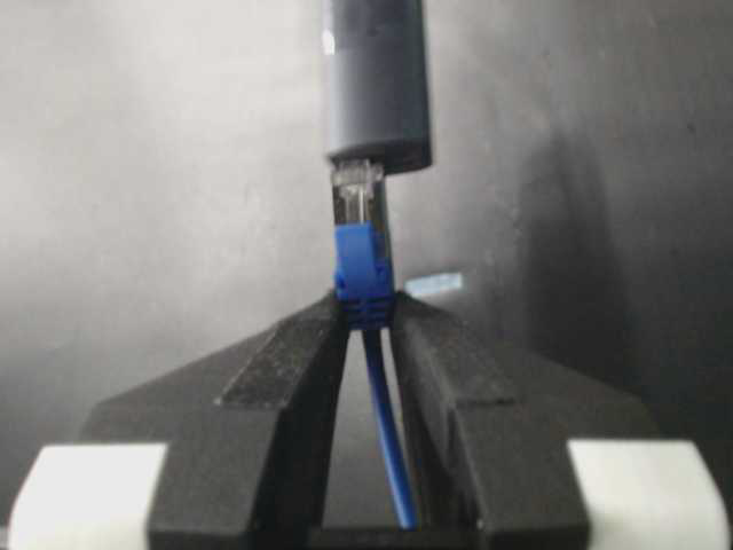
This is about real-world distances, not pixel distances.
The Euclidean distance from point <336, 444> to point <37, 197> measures sixteen centimetres.
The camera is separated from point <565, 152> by twenty-four centimetres.
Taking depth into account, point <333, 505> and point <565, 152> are thirteen centimetres apart.
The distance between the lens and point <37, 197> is twenty-nine centimetres.
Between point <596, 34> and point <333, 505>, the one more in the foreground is point <333, 505>.
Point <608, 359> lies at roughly twenty-one centimetres from the camera.
